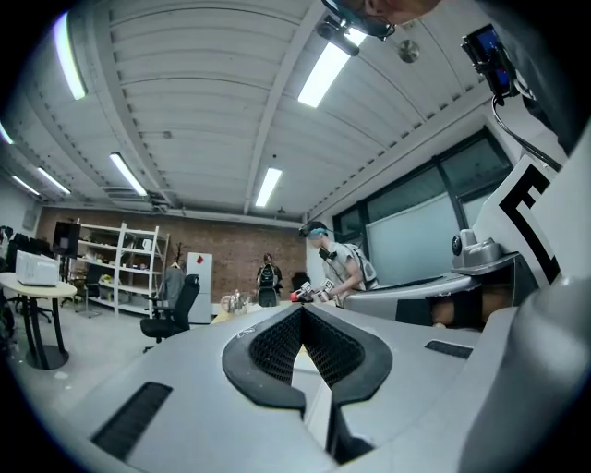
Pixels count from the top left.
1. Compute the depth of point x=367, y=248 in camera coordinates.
261.5cm
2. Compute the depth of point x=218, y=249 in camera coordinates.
330.3cm
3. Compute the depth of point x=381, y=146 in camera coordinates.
177.3cm
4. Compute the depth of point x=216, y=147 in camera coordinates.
170.2cm
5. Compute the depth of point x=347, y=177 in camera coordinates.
259.1cm
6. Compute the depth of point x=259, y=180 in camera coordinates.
260.3cm
